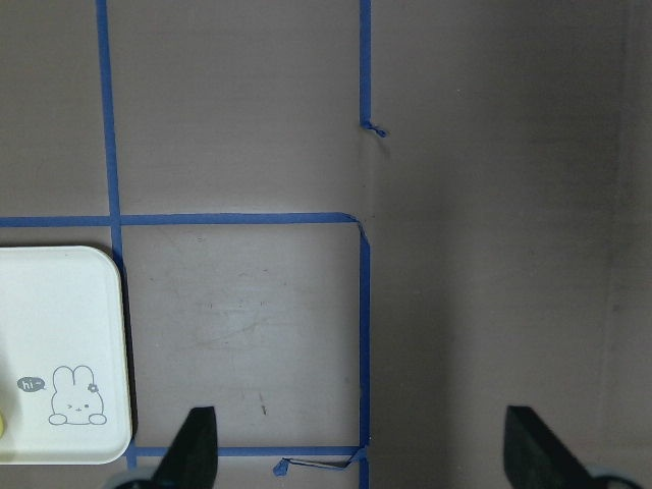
**What's the range from the camera to point (279, 30)?
Options: 0.68m | 0.43m**
0.43m

**what depth is point (227, 330) at
Options: 0.47m | 0.29m | 0.11m | 0.18m**
0.47m

**I'd like to know the distance between point (84, 262) and point (225, 296).
Options: 0.30m | 0.14m | 0.07m | 0.03m**
0.14m

**If I drew a straight line from point (279, 30) to point (148, 200), how long would it be?
Options: 0.20m | 0.11m**
0.20m

**Guess how far point (293, 224) is from the lens.
Options: 0.23m | 0.45m | 0.16m | 0.32m**
0.45m

